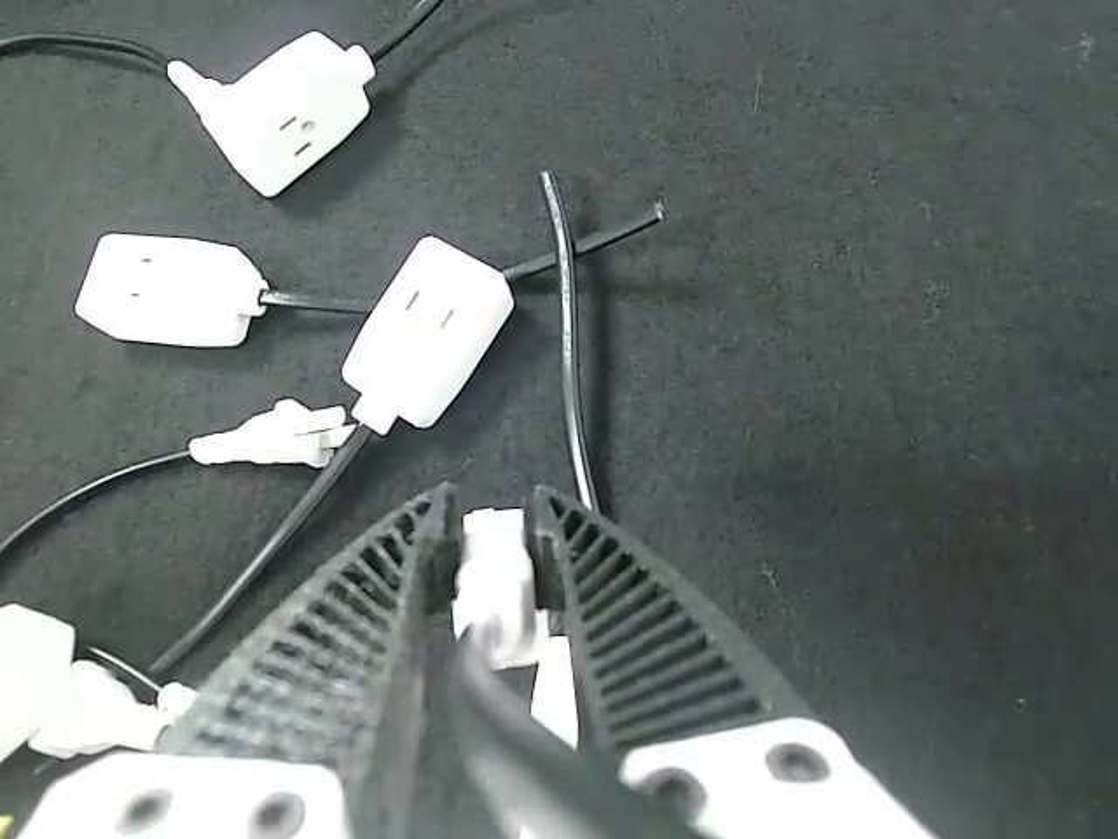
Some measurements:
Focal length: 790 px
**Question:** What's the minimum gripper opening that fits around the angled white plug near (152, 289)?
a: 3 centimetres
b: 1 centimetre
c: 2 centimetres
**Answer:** a

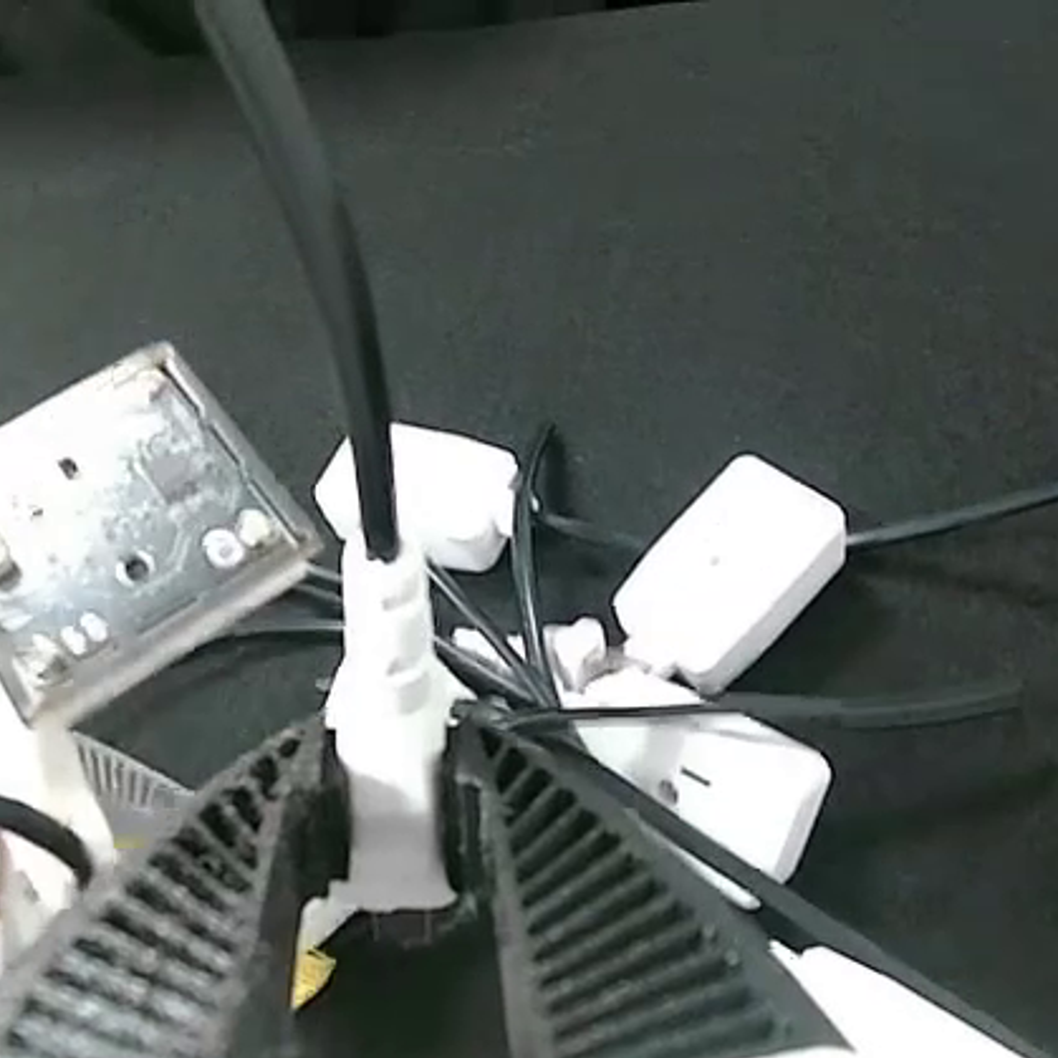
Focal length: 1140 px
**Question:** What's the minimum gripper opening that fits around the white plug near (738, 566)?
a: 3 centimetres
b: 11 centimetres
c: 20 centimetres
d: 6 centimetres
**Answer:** a

